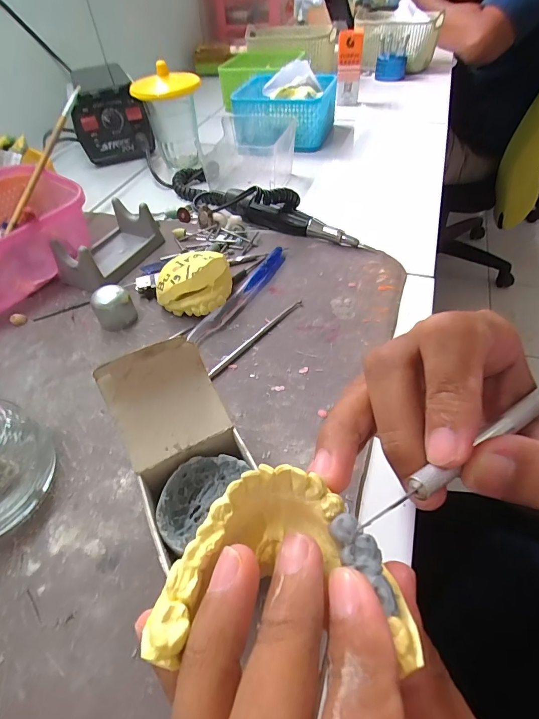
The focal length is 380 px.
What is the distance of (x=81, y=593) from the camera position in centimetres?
18.5

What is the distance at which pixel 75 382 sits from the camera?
0.906 feet

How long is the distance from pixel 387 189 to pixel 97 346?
0.657m

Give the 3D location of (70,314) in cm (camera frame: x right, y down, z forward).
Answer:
(-17.2, -3.9, 32.9)

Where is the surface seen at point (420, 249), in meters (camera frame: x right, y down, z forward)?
(0.367, -0.267, 0.927)

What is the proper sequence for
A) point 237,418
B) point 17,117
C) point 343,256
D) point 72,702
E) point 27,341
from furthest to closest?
1. point 17,117
2. point 343,256
3. point 27,341
4. point 237,418
5. point 72,702

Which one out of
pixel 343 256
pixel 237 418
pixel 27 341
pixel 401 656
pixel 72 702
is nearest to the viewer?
pixel 401 656

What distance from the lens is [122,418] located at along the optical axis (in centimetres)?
19.2

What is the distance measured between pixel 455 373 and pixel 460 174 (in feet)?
4.164

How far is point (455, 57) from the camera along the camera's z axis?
0.888 m

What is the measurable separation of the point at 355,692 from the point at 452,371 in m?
0.087

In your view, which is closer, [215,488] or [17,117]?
[215,488]

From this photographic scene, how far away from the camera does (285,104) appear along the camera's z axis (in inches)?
19.74

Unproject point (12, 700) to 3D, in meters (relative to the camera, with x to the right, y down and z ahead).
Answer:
(-0.108, 0.143, 0.160)

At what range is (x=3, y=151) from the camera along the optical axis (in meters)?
0.395

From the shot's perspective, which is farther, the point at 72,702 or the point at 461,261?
the point at 461,261

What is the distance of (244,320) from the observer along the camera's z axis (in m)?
0.309

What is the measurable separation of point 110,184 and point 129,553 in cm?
55.3

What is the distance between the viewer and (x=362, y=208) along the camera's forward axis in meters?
0.776

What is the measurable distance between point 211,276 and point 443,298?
143.4 cm

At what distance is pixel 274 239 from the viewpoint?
0.390 metres

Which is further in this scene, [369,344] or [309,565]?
[369,344]
